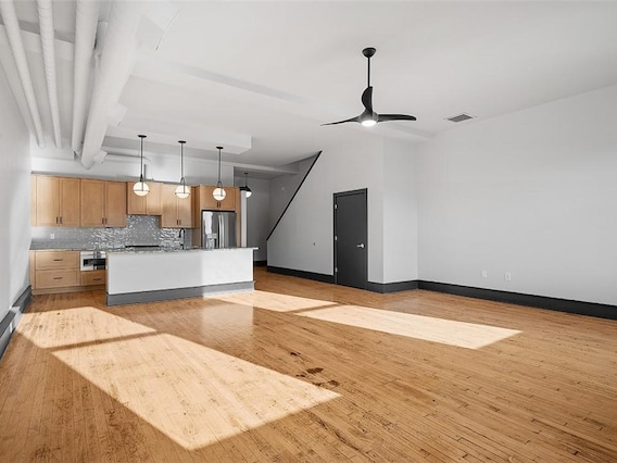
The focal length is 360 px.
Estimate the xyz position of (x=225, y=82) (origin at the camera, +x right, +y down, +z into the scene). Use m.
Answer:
(-1.05, -1.87, 4.48)

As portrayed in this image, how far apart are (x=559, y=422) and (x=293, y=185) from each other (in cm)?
965

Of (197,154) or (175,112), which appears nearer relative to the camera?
(175,112)

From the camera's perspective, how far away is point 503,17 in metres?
3.39

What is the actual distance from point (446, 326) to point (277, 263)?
6613 millimetres

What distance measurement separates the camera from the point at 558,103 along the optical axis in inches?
217

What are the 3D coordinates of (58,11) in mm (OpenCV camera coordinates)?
(-2136, -1875, 3017)

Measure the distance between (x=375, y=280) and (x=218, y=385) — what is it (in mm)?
5015

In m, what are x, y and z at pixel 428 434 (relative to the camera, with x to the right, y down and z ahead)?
(0.72, 1.21, 2.16)

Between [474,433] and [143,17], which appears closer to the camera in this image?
[474,433]

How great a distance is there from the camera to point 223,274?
6943 mm

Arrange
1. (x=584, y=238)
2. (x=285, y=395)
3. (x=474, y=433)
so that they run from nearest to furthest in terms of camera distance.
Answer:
(x=474, y=433) < (x=285, y=395) < (x=584, y=238)

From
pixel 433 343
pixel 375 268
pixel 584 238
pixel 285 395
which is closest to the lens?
pixel 285 395

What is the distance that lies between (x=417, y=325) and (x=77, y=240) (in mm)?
7313

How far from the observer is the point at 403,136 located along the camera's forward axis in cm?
711

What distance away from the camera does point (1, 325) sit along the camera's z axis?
3.73 meters

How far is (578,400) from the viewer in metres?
2.63

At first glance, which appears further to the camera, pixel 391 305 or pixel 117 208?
pixel 117 208

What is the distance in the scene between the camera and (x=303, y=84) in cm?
476

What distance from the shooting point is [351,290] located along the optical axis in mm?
7537

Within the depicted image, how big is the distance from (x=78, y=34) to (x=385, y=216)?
18.5 feet

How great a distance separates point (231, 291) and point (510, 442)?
18.4 feet

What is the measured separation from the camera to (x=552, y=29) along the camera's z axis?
360 cm
